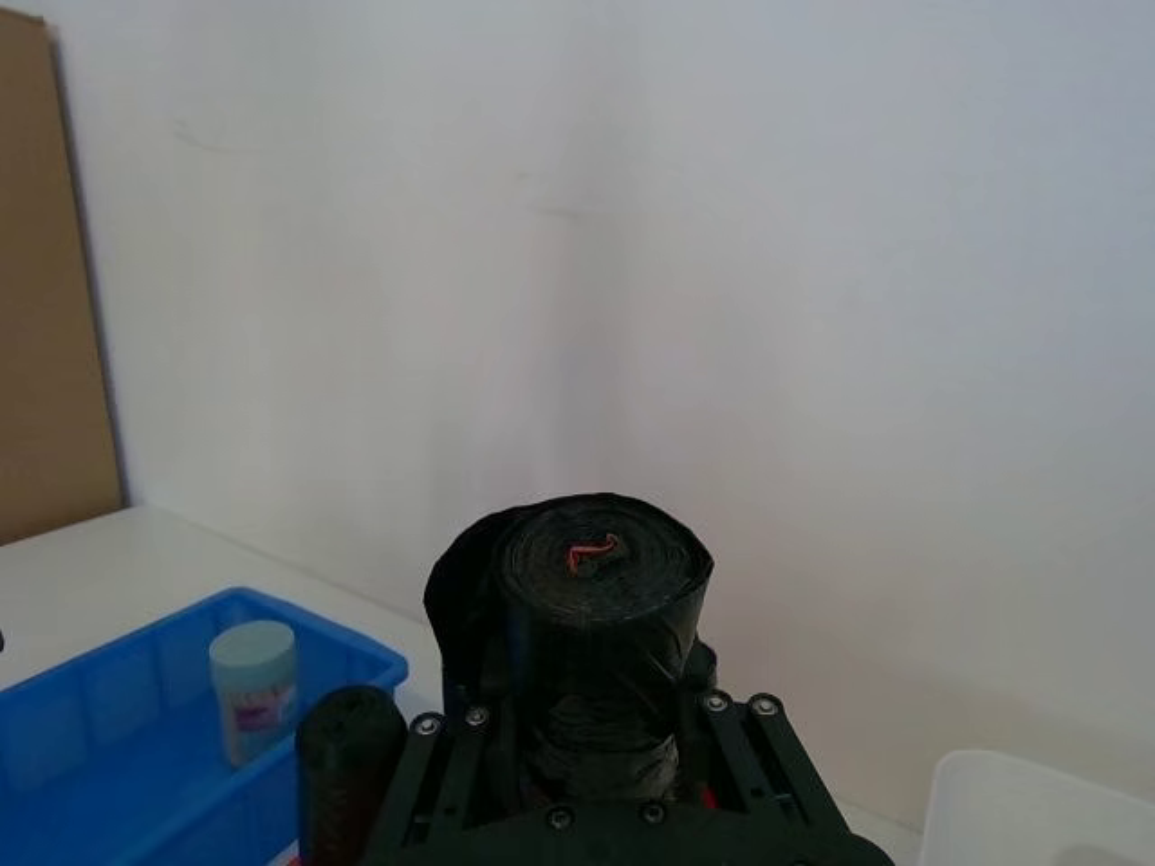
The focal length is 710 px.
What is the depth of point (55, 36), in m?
0.674
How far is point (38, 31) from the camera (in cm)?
66.6
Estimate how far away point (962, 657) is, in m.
0.390
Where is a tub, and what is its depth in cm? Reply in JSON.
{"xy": [255, 686], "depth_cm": 42.6}
